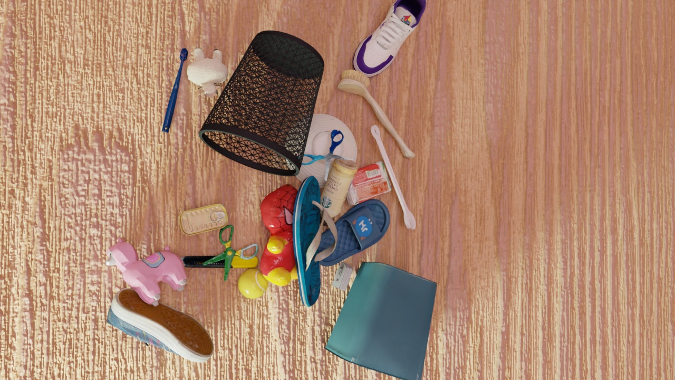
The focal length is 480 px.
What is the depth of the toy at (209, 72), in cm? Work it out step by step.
Edge pixels: (214, 50), (213, 95)
Physical size parallel to the image plane: about 10.0 cm
Size in the image = sqrt((214 - 213)^2 + (95 - 50)^2) = 45 px
Distance = focal length * physical size / size in the image = 480 * 10.0 / 45 = 106.7 cm
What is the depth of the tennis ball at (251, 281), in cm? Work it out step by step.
Edge pixels: (237, 283), (268, 283)
Physical size parallel to the image plane: about 6.8 cm
Size in the image = 268 - 237 = 31 px
Distance = focal length * physical size / size in the image = 480 * 6.8 / 31 = 105.3 cm
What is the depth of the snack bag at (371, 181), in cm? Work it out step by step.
Edge pixels: (347, 198), (389, 181)
Physical size parallel to the image plane: about 10.9 cm
Size in the image = sqrt((389 - 347)^2 + (198 - 181)^2) = 45 px
Distance = focal length * physical size / size in the image = 480 * 10.9 / 45 = 116.3 cm
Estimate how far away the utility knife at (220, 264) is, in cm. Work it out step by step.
Edge pixels: (183, 261), (258, 261)
Physical size parallel to the image plane: about 16.6 cm
Size in the image = 258 - 183 = 75 px
Distance = focal length * physical size / size in the image = 480 * 16.6 / 75 = 106.2 cm
